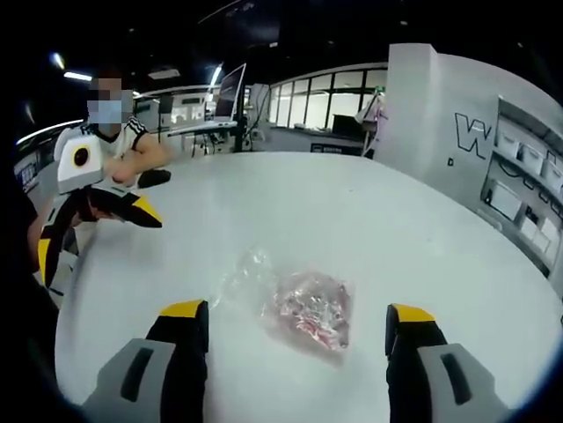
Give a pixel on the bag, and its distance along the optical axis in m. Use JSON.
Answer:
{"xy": [303, 304], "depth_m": 0.159}

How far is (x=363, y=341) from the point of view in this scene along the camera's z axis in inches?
5.00

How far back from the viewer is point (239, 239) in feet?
0.770

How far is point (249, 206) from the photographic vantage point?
1.035ft

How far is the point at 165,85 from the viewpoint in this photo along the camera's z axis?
3.249 metres

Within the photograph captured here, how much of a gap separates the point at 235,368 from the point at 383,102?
9.745 ft

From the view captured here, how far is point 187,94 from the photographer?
3824mm

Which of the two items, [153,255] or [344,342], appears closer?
[344,342]

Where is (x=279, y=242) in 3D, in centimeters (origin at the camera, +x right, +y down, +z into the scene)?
(-1.7, 3.0, 23.9)

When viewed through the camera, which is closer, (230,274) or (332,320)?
(332,320)

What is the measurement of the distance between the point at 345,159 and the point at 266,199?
2.217ft

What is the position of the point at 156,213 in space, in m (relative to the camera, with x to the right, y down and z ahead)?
(-0.149, -0.007, 0.163)

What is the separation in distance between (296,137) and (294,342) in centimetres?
255.6

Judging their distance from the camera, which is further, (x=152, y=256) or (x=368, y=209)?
(x=368, y=209)

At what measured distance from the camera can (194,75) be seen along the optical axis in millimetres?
3471

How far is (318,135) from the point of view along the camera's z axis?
219.7cm

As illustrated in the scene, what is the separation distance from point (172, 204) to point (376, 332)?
0.364 metres

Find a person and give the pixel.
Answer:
(120, 145)

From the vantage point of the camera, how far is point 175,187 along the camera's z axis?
0.362m
